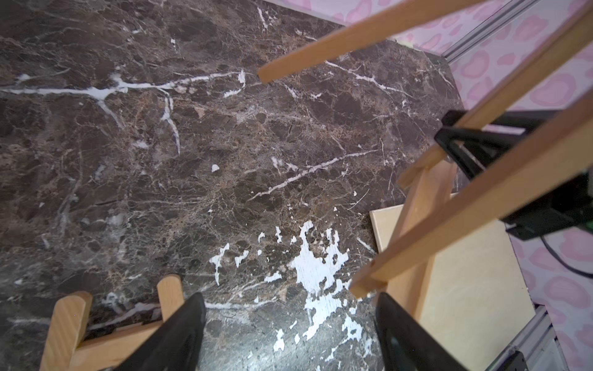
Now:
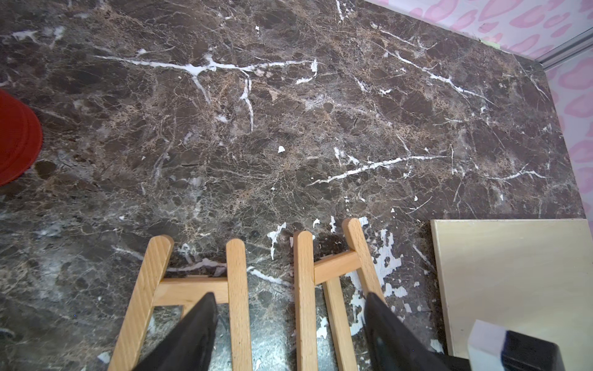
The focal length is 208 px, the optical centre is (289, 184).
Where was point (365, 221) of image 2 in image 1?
[310, 224]
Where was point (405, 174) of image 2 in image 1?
[343, 173]
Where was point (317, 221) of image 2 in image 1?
[262, 234]
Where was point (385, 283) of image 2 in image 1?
[336, 279]
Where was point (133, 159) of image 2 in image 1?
[27, 209]
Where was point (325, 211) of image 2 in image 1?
[269, 222]
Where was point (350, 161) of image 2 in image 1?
[289, 169]
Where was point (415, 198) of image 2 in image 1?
[354, 194]
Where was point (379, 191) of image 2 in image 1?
[320, 193]
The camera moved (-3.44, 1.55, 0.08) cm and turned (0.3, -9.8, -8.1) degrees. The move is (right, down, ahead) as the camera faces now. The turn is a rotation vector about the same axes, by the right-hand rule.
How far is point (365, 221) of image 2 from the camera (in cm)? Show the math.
Match in image 1: (310, 224)
Lens distortion: small
Corrected for the turn = (310, 224) rotated by (-0.3, 9.8, 8.1) degrees = (341, 232)
Shift in x = 341 − 365 = -24 px
Pixels from centre = 341 − 289 = 52 px
Depth = (focal length × move right − pixels from centre × move ahead) / shift = (208 × (-3.44) − 52 × 0.08) / (-24) = (-715.52 − 4.16) / (-24) = -719.68 / (-24) = 30.0 cm
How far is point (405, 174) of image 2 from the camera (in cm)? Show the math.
Match in image 1: (343, 173)
Lens distortion: small
Corrected for the turn = (343, 173) rotated by (-0.3, 9.8, 8.1) degrees = (384, 184)
Shift in x = 384 − 405 = -21 px
Pixels from centre = 384 − 289 = 95 px
Depth = (focal length × move right − pixels from centre × move ahead) / shift = (208 × (-3.44) − 95 × 0.08) / (-21) = (-715.52 − 7.6) / (-21) = -723.12 / (-21) = 34.4 cm
